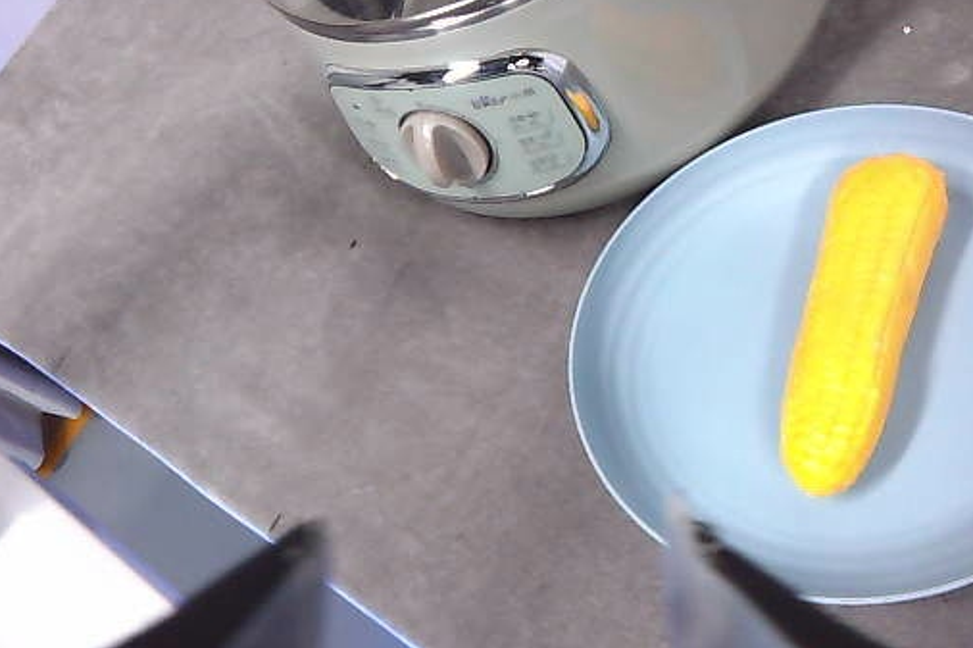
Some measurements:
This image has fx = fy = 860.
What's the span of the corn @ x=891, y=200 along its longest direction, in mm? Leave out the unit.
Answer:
130
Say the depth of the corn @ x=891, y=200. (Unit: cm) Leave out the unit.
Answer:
31.3
